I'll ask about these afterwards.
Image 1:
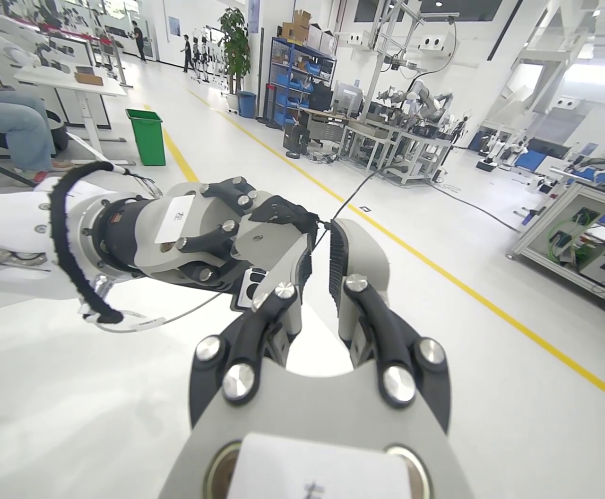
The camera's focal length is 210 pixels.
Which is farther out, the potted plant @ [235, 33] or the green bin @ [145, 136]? potted plant
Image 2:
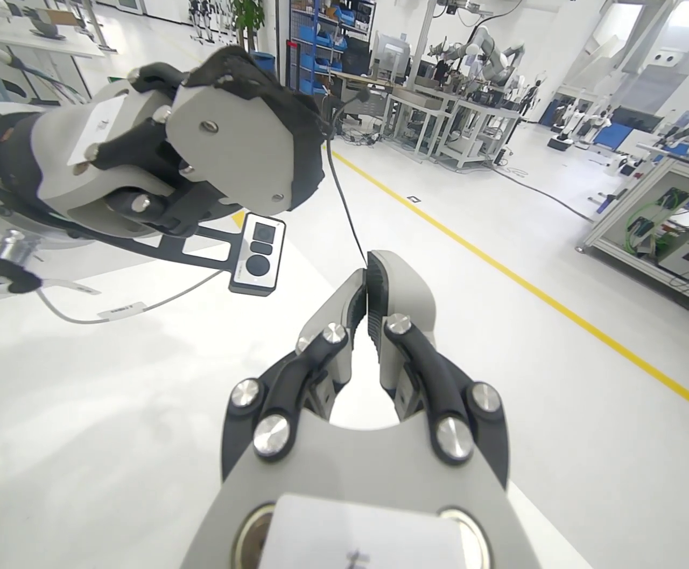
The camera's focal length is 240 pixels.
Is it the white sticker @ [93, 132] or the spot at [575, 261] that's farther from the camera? spot at [575, 261]
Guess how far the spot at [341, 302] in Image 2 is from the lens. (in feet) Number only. 0.3
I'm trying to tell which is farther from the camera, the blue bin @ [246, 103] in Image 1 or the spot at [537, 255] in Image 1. blue bin @ [246, 103] in Image 1
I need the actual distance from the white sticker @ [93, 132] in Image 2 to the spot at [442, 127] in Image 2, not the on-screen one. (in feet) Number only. 13.9
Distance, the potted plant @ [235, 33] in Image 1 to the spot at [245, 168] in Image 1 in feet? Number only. 12.3
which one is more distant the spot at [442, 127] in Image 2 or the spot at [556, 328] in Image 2 spot at [442, 127] in Image 2
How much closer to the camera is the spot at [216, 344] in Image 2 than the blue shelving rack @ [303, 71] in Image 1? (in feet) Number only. 12.9
